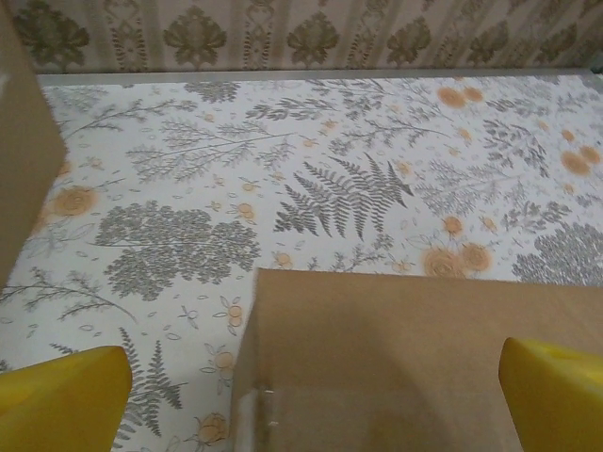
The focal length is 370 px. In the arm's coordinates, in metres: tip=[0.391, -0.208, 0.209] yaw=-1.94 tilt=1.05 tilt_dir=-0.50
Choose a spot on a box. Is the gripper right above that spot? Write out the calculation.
Box: at (359, 363)
Going straight down, the gripper lands at: (299, 374)
Offset right in the image ≈ 0.019 m
Offset up in the image ≈ 0.004 m
Image right, in the arm's axes = (cos(yaw), sin(yaw)) = (cos(-1.94), sin(-1.94)) = (-0.361, -0.933)
Image up, in the arm's axes = (-sin(yaw), cos(yaw)) = (0.933, -0.361)
Move = offset right × image right + offset up × image up = 0.019 × (-0.361, -0.933) + 0.004 × (0.933, -0.361) = (-0.003, -0.019) m
New position = tip + move = (0.391, -0.208) + (-0.003, -0.019) = (0.388, -0.227) m
Distance to move = √((-0.003)² + (-0.019)²) = 0.019 m
Lined up (within 0.02 m)? 0.019 < 0.02, so yes
